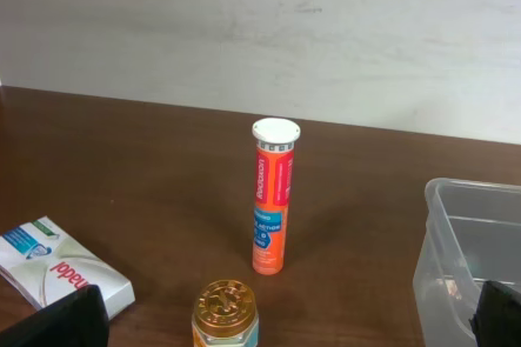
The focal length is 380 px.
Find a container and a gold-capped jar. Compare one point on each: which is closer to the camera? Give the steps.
Container: pixel (274, 131), depth ≈ 27.7 cm
Gold-capped jar: pixel (225, 314), depth ≈ 23.6 cm
Depths: 23.6 < 27.7
Closer to the camera: gold-capped jar
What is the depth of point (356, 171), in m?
0.50
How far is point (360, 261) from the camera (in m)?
0.36
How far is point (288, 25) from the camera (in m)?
0.57
